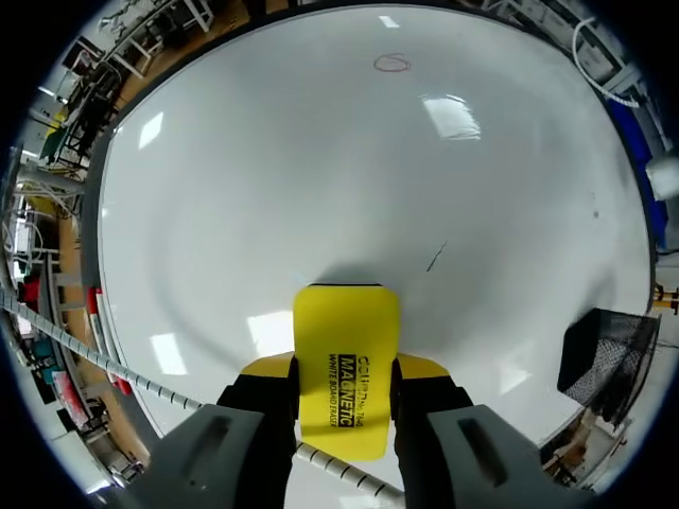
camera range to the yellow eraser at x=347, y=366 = 9.1 cm.
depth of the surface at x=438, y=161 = 12.8 cm.
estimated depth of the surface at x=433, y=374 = 7.6 cm.
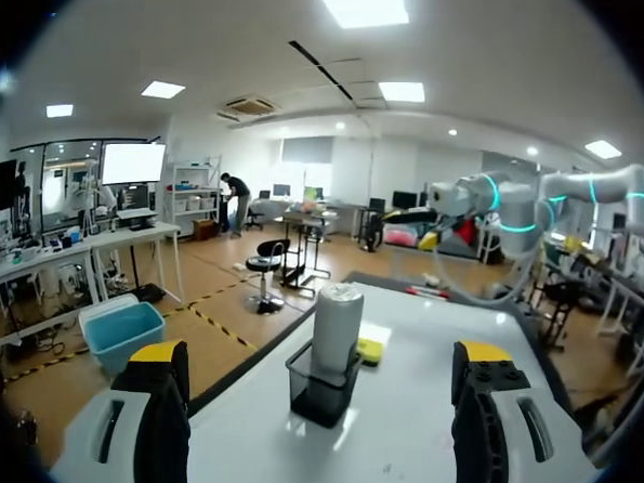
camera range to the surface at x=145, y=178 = 155.4 cm.
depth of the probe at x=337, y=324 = 21.3 cm.
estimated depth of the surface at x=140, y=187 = 157.1 cm.
